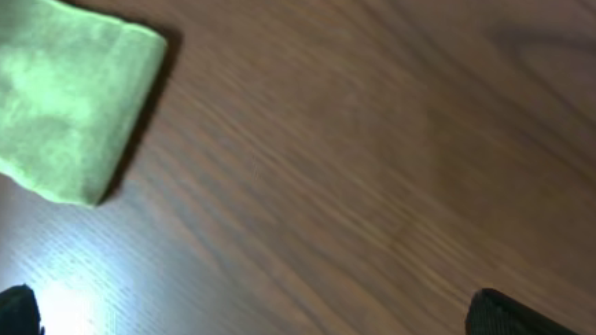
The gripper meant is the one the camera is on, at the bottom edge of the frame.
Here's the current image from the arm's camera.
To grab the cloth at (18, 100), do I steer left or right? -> left
